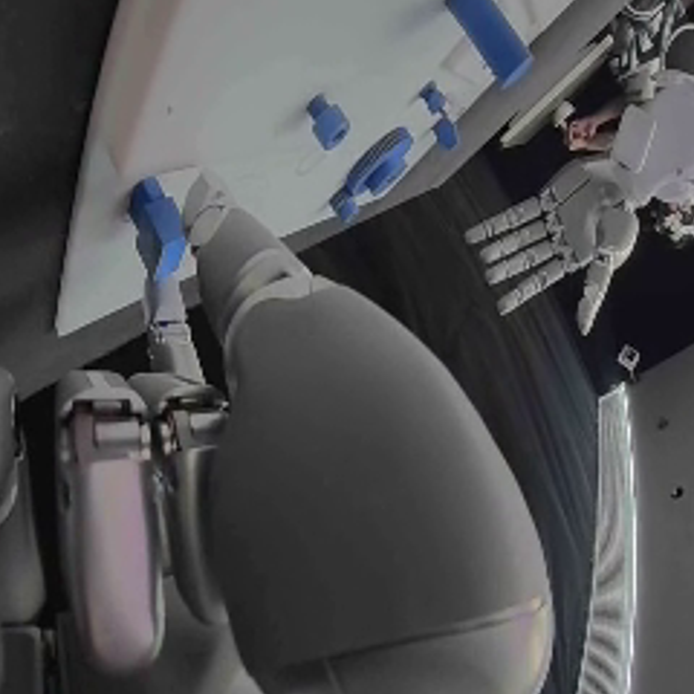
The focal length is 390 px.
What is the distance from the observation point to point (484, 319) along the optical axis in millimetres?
1632

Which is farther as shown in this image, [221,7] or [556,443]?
[556,443]

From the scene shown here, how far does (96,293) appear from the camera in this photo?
16.3cm

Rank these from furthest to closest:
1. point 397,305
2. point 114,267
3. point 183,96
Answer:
1. point 397,305
2. point 114,267
3. point 183,96

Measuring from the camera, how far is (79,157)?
0.098m

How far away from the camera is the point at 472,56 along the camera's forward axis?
22.7cm

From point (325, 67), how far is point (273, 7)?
4.3 cm

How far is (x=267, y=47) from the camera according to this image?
0.309 feet

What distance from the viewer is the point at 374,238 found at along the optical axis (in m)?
1.196

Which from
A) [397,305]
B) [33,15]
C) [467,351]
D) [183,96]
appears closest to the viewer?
[33,15]

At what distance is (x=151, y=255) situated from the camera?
122 millimetres

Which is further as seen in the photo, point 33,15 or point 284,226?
point 284,226

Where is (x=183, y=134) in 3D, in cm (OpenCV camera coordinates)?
(-4.5, -5.0, 9.8)

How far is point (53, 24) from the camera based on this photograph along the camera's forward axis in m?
0.060

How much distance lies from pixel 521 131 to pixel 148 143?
1.955 metres

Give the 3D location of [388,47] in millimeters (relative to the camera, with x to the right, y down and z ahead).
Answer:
(21, -97, 143)

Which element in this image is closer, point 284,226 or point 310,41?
point 310,41

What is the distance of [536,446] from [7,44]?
6.354 ft

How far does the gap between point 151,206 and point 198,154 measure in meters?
0.024

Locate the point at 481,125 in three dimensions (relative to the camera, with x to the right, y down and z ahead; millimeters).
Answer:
(214, -263, 551)

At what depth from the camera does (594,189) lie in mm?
360

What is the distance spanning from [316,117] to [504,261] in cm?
33.6

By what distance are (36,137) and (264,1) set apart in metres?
0.070
